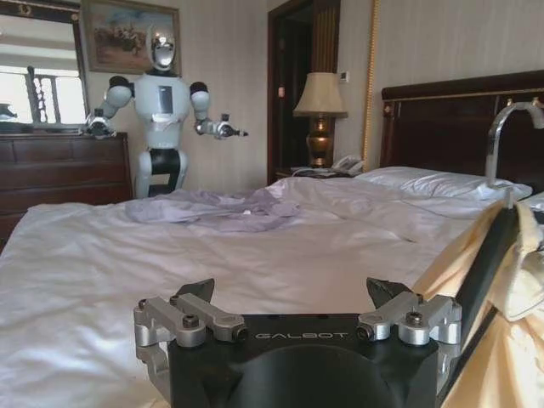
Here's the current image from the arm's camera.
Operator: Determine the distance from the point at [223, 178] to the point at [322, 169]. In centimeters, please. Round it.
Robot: 151 cm
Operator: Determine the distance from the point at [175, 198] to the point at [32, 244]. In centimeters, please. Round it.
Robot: 46 cm
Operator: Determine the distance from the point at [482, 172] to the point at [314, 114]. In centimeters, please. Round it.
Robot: 121 cm
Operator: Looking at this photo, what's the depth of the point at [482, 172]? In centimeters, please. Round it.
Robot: 182 cm
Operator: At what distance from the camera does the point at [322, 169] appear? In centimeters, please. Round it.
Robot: 255 cm
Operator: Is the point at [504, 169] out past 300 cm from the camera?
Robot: no
